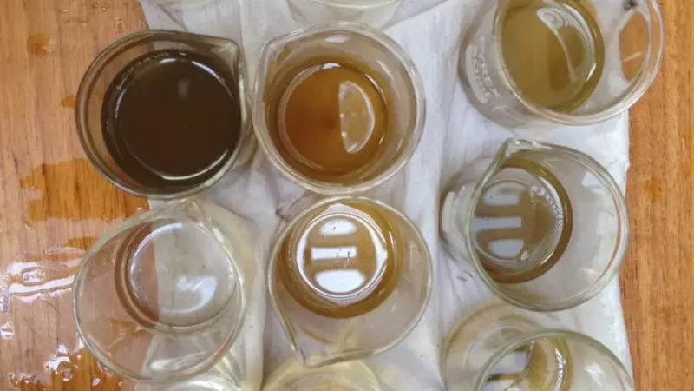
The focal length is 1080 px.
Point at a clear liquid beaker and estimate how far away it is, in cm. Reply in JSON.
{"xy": [538, 224], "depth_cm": 50.0}
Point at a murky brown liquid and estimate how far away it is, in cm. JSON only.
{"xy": [172, 118], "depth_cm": 48.0}
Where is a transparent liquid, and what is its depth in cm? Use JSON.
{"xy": [521, 222], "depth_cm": 50.1}
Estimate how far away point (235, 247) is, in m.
0.475
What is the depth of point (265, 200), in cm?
48.5
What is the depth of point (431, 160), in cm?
48.9
